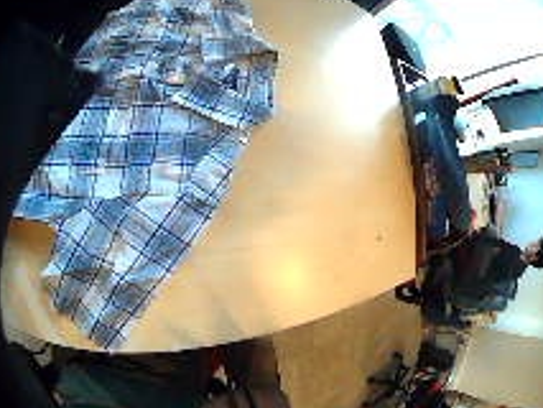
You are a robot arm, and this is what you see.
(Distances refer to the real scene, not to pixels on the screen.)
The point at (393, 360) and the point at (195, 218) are 2135 mm apart.
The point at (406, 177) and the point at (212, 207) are 437 mm apart.
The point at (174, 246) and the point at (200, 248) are 30 mm apart.
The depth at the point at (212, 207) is 222 mm.
